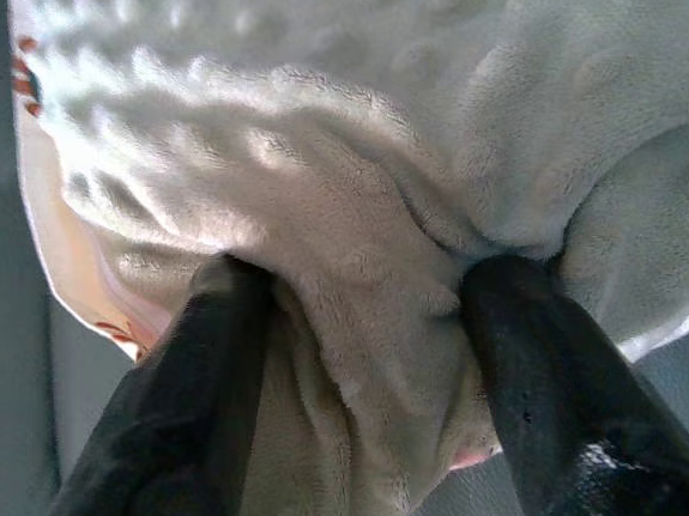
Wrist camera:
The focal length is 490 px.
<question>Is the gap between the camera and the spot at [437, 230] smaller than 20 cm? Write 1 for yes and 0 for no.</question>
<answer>1</answer>
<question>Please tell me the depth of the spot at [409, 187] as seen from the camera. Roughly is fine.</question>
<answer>9 cm</answer>
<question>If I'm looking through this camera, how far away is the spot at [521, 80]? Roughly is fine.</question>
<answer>8 cm</answer>
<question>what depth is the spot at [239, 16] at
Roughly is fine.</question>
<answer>11 cm</answer>
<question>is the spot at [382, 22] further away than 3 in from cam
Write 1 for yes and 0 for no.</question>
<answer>1</answer>
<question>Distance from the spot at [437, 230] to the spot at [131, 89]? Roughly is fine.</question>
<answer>8 cm</answer>
